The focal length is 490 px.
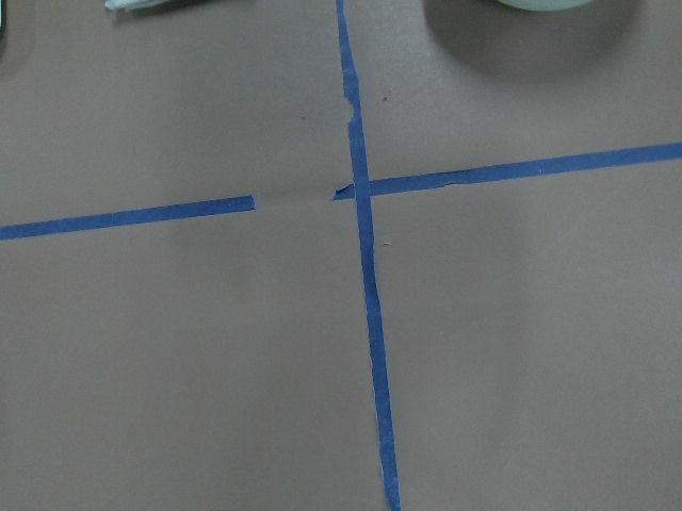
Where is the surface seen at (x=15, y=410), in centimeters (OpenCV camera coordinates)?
(-22.7, 10.9, 34.1)

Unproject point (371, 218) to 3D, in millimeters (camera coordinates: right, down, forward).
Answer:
(19, -23, 320)

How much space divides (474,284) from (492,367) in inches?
2.09

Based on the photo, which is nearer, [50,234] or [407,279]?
[407,279]

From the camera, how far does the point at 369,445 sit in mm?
315

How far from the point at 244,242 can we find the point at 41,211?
0.486ft

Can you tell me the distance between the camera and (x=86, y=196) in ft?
1.118

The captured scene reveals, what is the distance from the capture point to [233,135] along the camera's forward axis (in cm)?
33.2

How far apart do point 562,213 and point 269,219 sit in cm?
18.7

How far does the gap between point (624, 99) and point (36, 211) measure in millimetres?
397

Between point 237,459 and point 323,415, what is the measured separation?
6.5cm

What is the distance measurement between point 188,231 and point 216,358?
0.087 meters

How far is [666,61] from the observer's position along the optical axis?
0.305 metres

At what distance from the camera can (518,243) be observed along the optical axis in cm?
31.0

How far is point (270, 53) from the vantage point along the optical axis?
0.331 m

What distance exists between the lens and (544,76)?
312 millimetres

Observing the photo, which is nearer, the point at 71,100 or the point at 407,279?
the point at 407,279

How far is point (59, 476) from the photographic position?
33.6 centimetres

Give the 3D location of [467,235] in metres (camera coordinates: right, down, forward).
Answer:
(0.080, -0.012, 0.314)

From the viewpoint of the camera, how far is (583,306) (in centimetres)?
30.5
